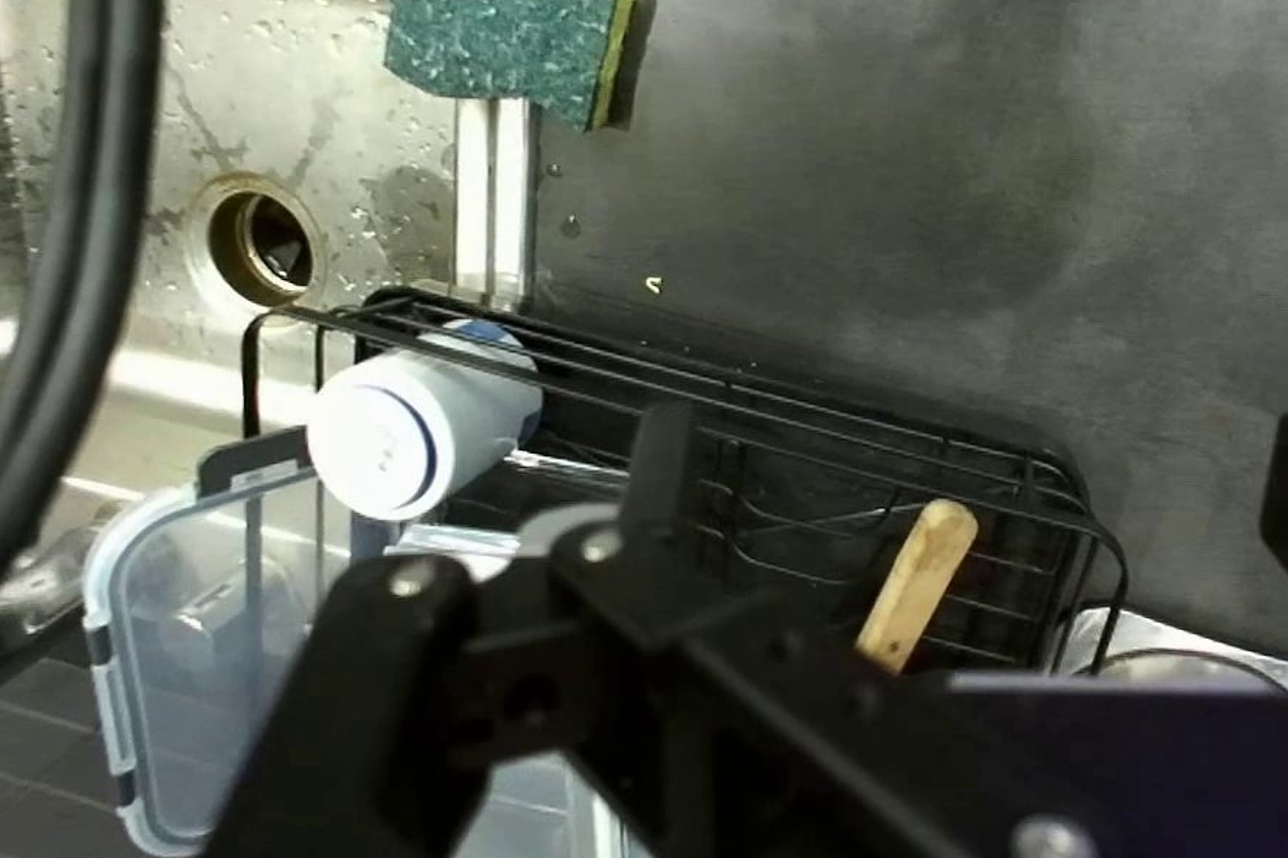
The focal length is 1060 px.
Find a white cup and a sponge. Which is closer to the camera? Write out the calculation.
White cup: pixel (418, 419), depth ≈ 44.7 cm
Sponge: pixel (507, 29), depth ≈ 50.0 cm
Depths: 44.7 < 50.0
Closer to the camera: white cup
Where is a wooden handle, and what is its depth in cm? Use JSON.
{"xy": [937, 545], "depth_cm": 49.1}
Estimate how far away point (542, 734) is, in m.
0.115
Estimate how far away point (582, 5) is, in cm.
48.8
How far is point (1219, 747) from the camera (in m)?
0.089
